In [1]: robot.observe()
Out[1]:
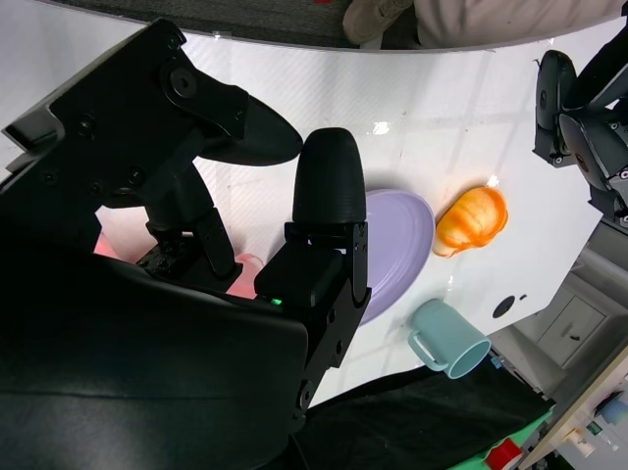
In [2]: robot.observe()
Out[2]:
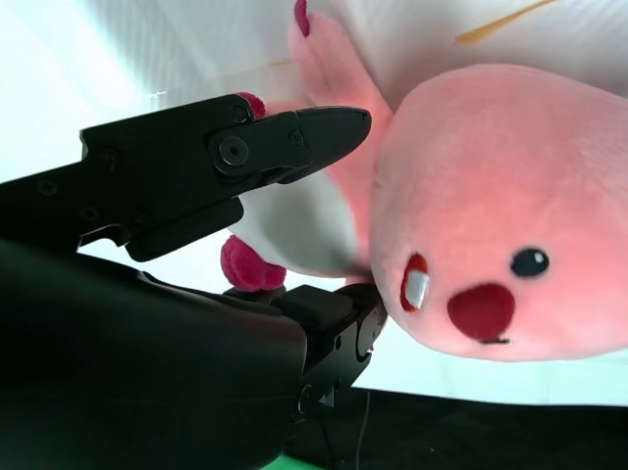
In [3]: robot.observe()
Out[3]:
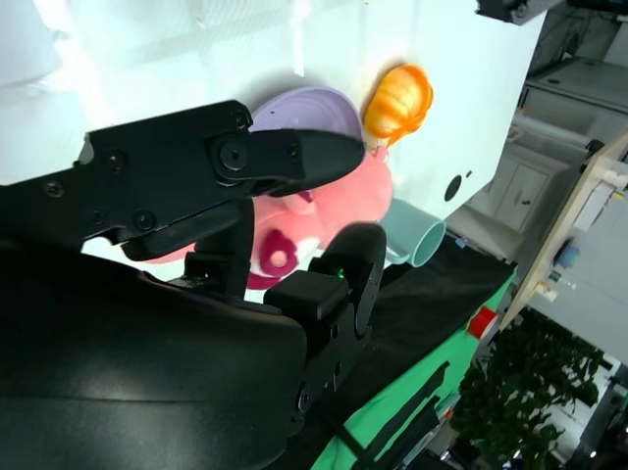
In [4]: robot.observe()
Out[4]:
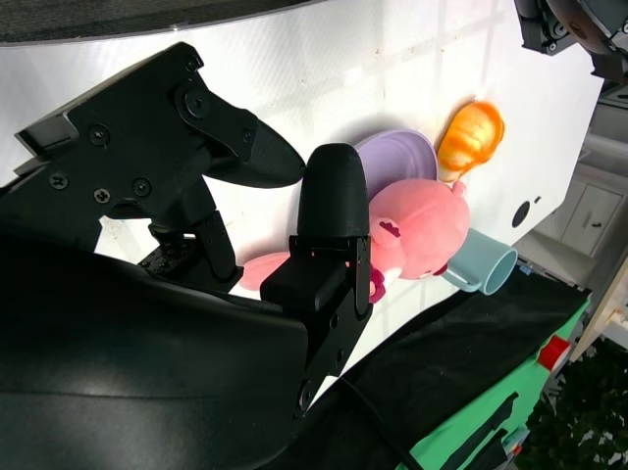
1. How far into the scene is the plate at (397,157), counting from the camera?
17.0in.
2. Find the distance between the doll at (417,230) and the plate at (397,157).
4.3in.
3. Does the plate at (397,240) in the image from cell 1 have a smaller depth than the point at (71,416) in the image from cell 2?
No.
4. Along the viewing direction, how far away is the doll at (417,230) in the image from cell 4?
14.2in.
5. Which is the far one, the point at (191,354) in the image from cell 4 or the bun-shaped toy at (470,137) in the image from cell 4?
The bun-shaped toy at (470,137) in the image from cell 4.
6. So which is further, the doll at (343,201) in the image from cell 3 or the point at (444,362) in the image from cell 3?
The point at (444,362) in the image from cell 3.
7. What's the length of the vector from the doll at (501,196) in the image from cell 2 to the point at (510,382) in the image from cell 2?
12.1in.
